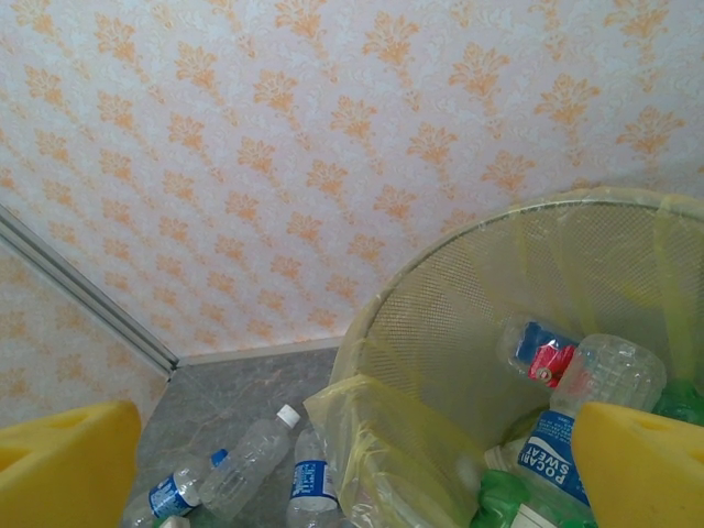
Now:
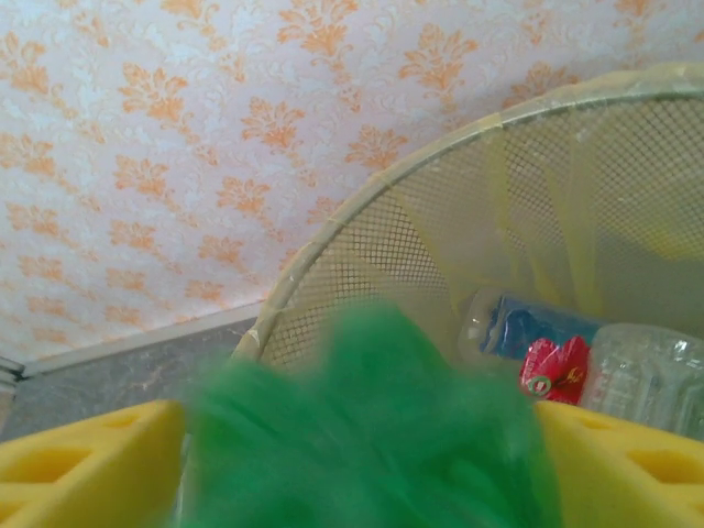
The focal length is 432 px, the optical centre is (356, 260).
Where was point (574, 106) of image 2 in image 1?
[558, 204]
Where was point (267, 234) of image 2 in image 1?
[377, 278]
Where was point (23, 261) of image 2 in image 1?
[211, 275]
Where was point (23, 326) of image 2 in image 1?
[191, 325]
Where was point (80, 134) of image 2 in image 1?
[276, 197]
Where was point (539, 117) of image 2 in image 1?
[539, 208]
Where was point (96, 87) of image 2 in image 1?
[294, 171]
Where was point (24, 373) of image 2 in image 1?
[178, 364]
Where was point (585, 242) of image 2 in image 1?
[579, 286]
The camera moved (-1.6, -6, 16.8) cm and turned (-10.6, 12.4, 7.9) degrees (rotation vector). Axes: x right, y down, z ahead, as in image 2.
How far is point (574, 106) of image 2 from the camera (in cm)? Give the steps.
Same point in image 1: (558, 204)
Lens distortion: small
Without the rotation = (558, 204) rotated by (10.6, -12.4, -7.9) degrees = (445, 106)
Shift in x = 445 - 574 = -129 px
Pixels from centre = 445 - 356 = 89 px
Depth = (focal length * move right - pixels from centre * move ahead) / shift = (432 * (-1.6) - 89 * 16.8) / (-129) = (-691.2 - 1495.2) / (-129) = -2186.4 / (-129) = 16.9 cm
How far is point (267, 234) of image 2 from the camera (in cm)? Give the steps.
Same point in image 1: (377, 278)
Lens distortion: small
Without the rotation = (377, 278) rotated by (10.6, -12.4, -7.9) degrees = (279, 201)
Shift in y = 201 - 234 = -33 px
Pixels from centre = 201 - 260 = -59 px
Depth = (focal length * move down - pixels from centre * move ahead) / shift = (432 * (-6) - (-59) * 16.8) / (-33) = (-2592 - (-991.2)) / (-33) = -1600.8 / (-33) = 48.5 cm
